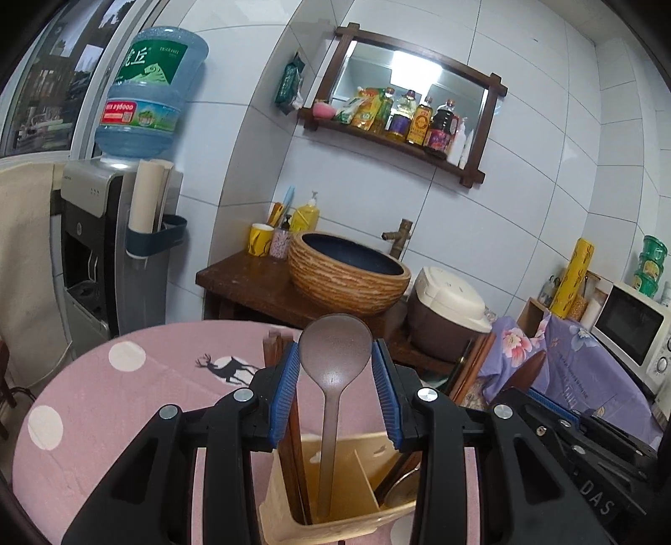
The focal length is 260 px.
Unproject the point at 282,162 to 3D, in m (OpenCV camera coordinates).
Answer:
(-0.218, -0.486, 0.958)

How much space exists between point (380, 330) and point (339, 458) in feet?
1.70

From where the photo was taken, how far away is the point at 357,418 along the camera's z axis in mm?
378

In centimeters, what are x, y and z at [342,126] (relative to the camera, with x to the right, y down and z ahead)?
(2.5, -57.2, 83.1)

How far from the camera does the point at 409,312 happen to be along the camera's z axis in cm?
68.9

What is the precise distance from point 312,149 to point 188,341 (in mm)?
858

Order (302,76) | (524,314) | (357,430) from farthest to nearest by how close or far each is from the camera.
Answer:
(524,314)
(302,76)
(357,430)

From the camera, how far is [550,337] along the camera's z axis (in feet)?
2.50

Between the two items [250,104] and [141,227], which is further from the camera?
[250,104]

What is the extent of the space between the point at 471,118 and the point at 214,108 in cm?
96.8

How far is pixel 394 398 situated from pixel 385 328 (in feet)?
2.13

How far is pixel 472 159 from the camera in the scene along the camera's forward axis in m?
0.83

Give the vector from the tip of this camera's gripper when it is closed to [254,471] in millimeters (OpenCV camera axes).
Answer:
(-98, 195, 106)

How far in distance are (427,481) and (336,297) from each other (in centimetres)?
61.7

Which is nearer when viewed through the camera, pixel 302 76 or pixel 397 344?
pixel 397 344

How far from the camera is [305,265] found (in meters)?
0.67

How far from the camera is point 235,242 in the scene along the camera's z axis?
838mm

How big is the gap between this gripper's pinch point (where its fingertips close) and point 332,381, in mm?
22

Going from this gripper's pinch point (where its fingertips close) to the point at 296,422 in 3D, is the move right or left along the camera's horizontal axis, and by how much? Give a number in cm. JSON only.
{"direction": "left", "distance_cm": 2.5}

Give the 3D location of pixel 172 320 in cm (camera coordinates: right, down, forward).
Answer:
(-60.1, 14.6, 80.1)

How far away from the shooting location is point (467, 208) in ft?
3.06

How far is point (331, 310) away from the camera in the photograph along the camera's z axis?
0.70m

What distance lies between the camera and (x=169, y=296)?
76.9cm

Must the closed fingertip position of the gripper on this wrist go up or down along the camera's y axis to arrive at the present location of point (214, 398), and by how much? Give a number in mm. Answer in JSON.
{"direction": "down", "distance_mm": 137}

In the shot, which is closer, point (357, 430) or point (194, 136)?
point (357, 430)

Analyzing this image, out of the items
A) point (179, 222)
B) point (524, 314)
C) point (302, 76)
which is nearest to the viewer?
point (179, 222)

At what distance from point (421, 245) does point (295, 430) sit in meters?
0.97
